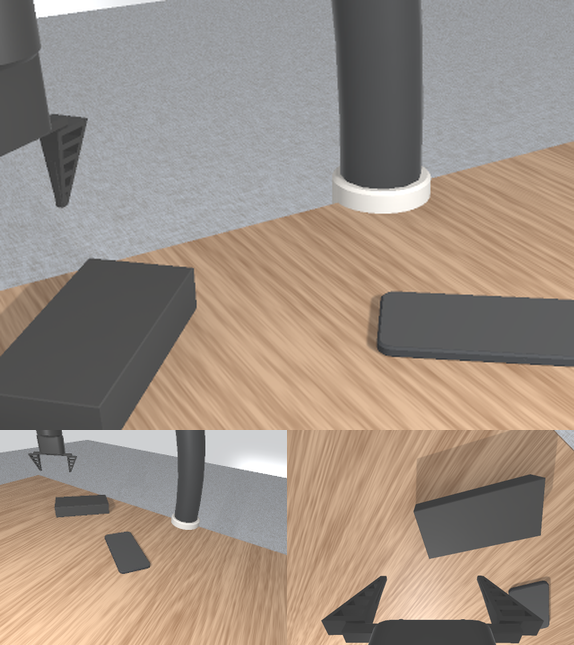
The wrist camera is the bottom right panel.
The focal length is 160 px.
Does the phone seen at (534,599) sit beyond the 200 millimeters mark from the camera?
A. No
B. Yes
B
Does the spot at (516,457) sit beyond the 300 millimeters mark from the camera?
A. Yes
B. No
B
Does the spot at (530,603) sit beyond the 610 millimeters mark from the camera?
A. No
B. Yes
A
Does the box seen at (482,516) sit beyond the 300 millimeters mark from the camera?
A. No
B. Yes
A
